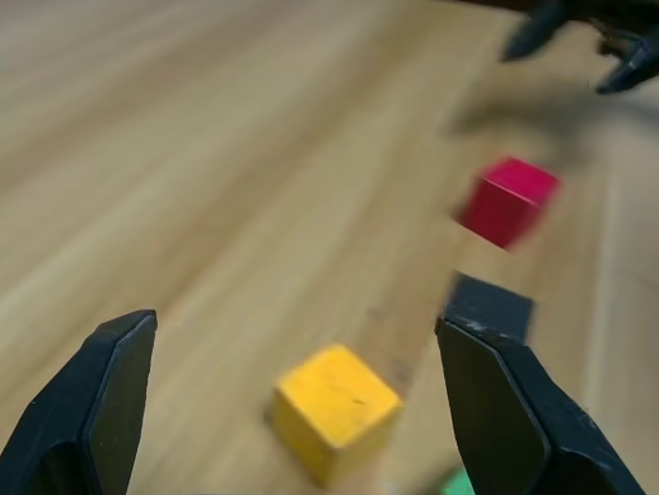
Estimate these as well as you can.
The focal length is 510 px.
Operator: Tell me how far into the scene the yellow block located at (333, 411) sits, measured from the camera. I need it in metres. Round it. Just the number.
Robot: 0.20
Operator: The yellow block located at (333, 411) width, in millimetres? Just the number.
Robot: 52
